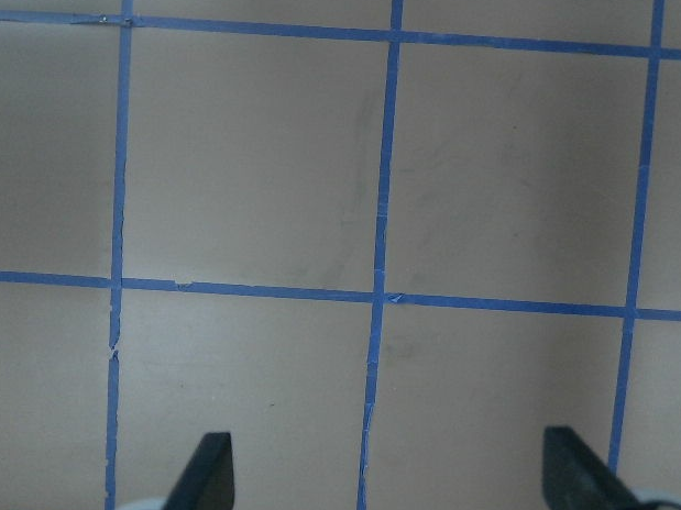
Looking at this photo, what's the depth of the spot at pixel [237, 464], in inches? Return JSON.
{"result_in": 19.3}
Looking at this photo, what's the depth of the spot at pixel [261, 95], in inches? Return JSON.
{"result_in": 18.1}
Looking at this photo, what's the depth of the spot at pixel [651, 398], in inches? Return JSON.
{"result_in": 18.9}
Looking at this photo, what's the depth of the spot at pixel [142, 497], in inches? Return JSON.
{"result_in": 19.4}
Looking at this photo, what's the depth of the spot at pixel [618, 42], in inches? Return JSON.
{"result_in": 17.9}
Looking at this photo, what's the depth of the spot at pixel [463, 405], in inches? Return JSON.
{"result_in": 19.0}
